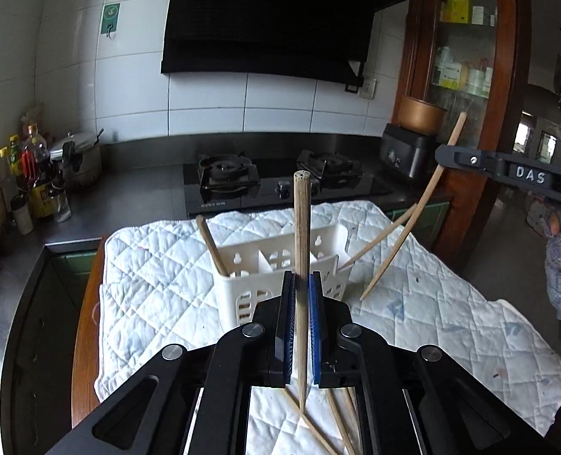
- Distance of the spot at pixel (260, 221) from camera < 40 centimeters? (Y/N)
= N
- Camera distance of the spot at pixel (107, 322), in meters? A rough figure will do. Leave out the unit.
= 0.34
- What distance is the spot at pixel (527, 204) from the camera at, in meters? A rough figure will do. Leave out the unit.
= 2.89
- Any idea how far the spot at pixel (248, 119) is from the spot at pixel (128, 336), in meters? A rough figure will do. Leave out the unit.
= 0.98
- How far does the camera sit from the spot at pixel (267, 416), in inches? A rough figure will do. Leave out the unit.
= 10
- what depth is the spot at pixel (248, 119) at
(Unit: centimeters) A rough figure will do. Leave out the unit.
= 106
